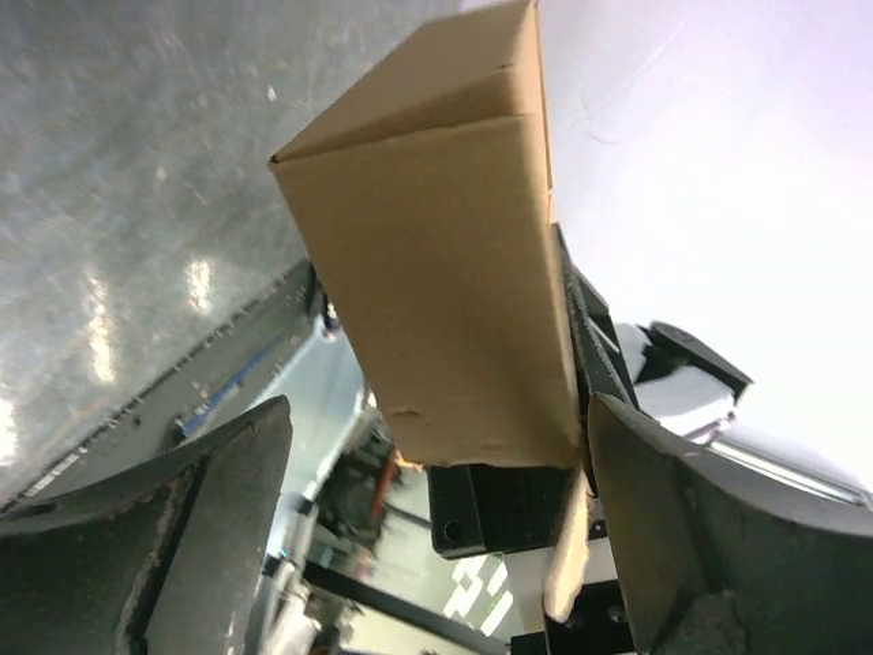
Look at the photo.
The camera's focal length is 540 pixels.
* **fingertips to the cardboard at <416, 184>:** 7 centimetres
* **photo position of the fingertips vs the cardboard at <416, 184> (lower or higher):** lower
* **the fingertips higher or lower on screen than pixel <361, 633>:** higher
